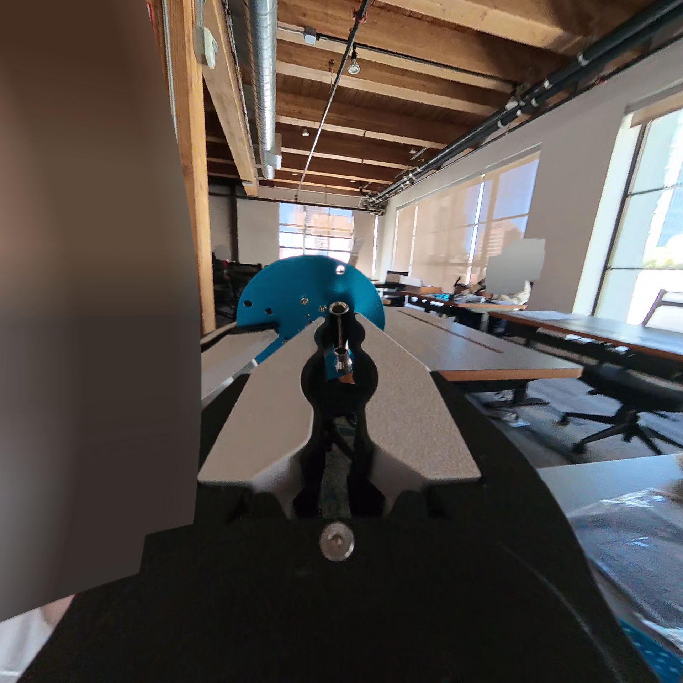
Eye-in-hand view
<question>Is it the black office chair near <628, 402> or the surface at <393, 43> that's farther from the camera?</question>
<answer>surface at <393, 43></answer>
<question>From this vantage point, how far off is the surface at <472, 50>? (in m) Roughly is fine. Leave out the unit.</question>
<answer>3.1</answer>
<question>Does the camera see the surface at <637, 280> from a shorter distance than the surface at <589, 331>?</question>
<answer>no</answer>
